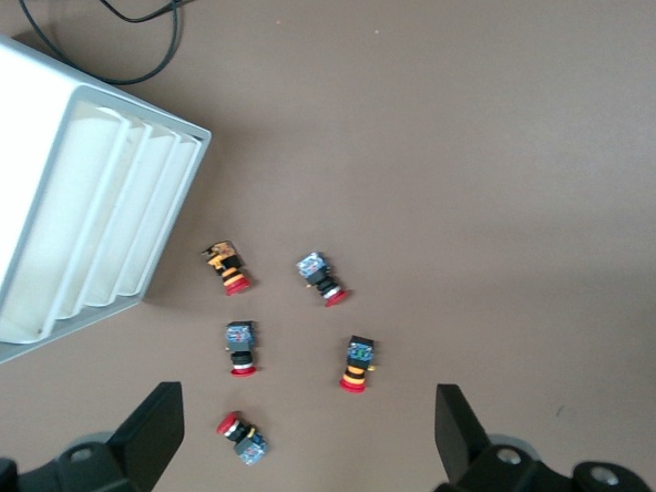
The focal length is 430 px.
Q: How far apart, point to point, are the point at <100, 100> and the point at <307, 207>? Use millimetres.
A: 309mm
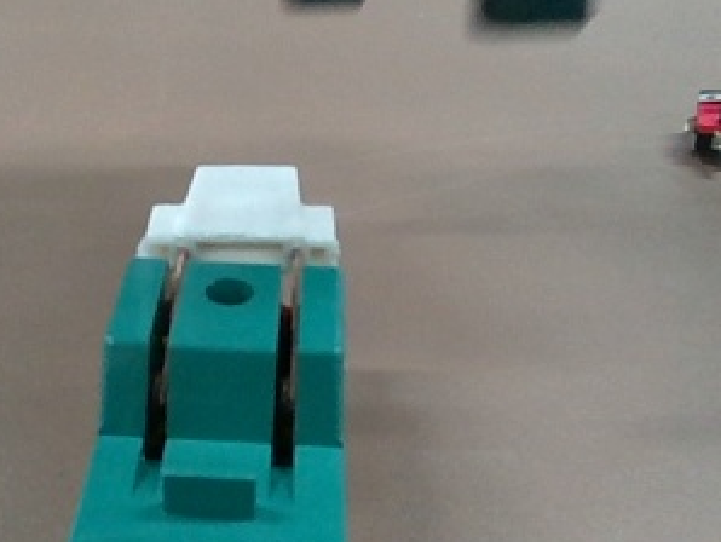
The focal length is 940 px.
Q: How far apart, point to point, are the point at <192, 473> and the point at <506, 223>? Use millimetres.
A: 176mm
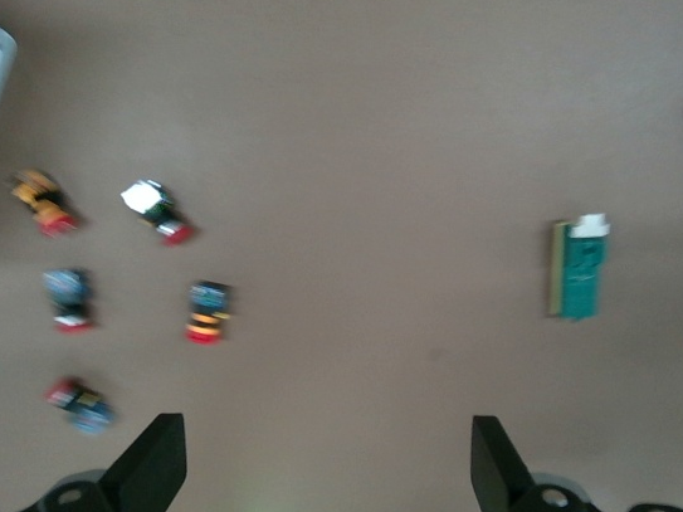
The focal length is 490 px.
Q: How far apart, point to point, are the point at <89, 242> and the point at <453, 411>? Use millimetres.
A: 529mm
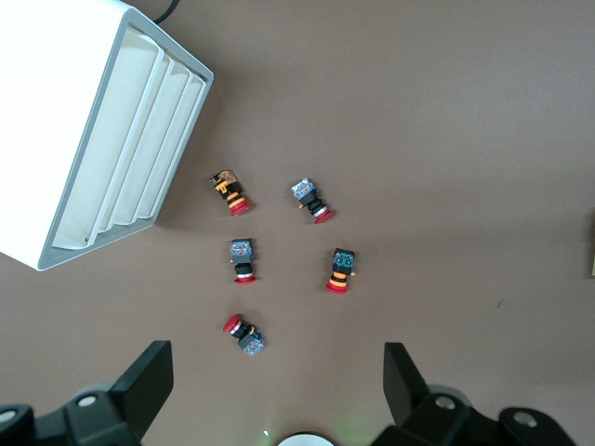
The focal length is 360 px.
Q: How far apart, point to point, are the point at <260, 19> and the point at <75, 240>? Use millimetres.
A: 437mm
